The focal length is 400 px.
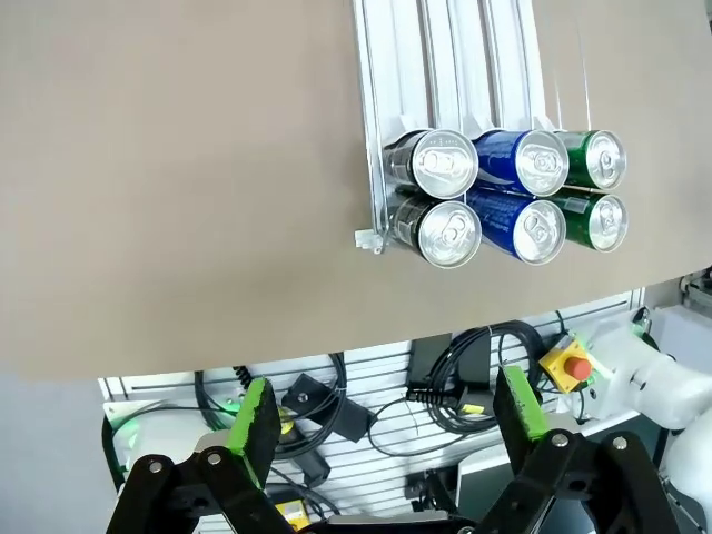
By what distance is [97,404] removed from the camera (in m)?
1.284

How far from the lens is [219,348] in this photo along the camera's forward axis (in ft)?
1.376

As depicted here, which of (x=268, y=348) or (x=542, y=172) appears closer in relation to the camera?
(x=542, y=172)

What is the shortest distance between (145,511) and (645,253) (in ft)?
2.139

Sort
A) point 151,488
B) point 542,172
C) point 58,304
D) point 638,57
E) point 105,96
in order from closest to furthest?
point 151,488 → point 542,172 → point 105,96 → point 58,304 → point 638,57

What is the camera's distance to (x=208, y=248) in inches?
15.34

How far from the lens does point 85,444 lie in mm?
1314

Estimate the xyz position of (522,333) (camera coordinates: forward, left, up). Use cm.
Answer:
(65.8, -29.1, -10.6)

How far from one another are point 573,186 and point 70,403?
173.2 cm

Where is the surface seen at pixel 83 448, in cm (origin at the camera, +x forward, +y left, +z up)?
(131.8, 115.1, -74.9)

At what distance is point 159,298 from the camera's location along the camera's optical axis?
1.291ft

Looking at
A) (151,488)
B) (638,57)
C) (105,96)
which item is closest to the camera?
(151,488)

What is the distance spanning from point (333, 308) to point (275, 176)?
0.151 m

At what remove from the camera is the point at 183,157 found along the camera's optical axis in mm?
361

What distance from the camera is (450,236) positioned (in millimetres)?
296

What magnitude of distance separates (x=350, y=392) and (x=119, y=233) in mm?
421

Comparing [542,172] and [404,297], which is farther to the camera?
[404,297]

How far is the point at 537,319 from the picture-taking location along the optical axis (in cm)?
66.5

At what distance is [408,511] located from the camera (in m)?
0.744

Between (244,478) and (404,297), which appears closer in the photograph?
(244,478)

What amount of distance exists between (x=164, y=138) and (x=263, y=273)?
171mm

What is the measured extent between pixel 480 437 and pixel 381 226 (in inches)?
20.44

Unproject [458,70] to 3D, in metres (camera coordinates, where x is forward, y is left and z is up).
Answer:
(0.377, -0.108, 0.211)
